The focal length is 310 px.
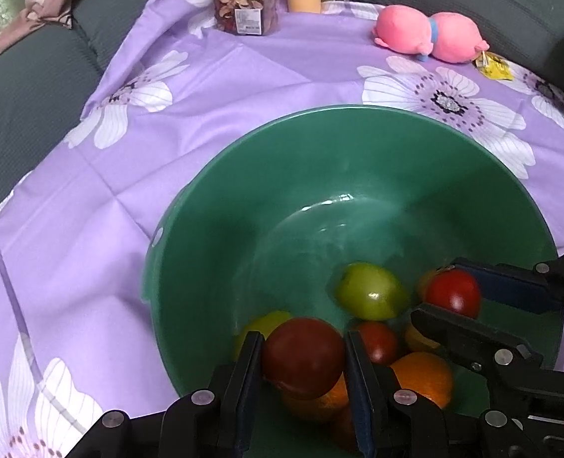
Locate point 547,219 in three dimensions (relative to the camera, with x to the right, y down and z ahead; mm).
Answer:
(248, -17, 211)

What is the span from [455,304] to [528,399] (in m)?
0.06

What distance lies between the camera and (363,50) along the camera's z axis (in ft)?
1.30

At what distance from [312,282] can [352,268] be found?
0.111 feet

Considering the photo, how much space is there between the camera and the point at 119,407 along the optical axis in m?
0.15

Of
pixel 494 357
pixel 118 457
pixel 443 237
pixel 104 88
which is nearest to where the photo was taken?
pixel 118 457

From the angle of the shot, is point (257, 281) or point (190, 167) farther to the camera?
point (190, 167)

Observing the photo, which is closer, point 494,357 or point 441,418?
point 441,418

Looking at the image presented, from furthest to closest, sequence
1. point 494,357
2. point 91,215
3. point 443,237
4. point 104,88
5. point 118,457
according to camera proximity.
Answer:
1. point 104,88
2. point 91,215
3. point 443,237
4. point 494,357
5. point 118,457

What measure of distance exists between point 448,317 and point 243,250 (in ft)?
0.43

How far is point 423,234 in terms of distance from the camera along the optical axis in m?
0.20

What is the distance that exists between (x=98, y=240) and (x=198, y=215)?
0.436 feet

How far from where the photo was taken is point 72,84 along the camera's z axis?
1.209 feet

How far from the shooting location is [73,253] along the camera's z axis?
9.24 inches

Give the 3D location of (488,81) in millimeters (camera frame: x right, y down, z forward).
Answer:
(317, -246, 367)

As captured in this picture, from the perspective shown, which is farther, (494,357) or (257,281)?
(257,281)

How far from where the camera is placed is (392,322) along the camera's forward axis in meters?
0.17

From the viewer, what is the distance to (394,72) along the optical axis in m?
0.36

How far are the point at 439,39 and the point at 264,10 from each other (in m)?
0.27

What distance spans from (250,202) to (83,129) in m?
0.33

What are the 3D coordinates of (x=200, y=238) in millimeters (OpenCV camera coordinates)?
(-45, 5, 168)

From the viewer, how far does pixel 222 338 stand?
166 millimetres

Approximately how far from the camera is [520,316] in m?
0.12
